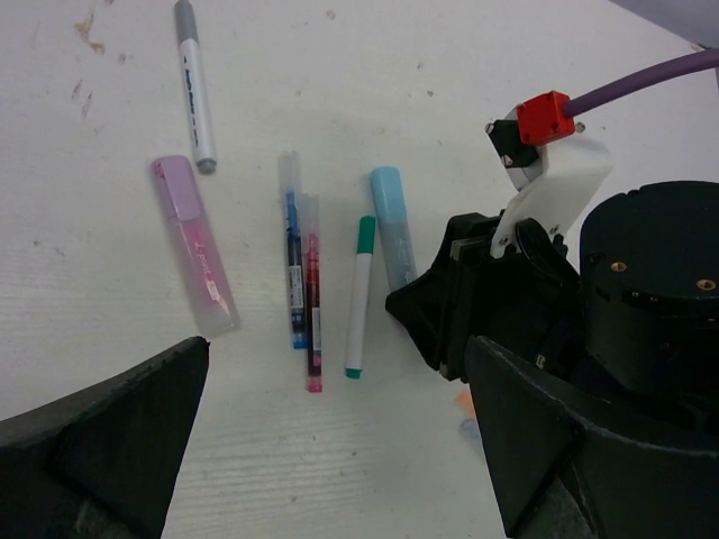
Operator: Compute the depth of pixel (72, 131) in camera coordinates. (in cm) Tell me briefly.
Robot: Maybe 26.4 cm.
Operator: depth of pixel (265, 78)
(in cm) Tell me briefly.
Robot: That's 32.7 cm.
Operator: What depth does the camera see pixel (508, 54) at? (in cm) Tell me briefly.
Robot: The camera is 45.5 cm from pixel (508, 54).
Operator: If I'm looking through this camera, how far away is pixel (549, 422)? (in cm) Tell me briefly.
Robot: Pixel (549, 422) sits about 8.6 cm away.
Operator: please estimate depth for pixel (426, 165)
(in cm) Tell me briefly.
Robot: It's 38.2 cm away.
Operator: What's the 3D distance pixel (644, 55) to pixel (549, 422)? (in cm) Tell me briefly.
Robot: approx 67.3 cm
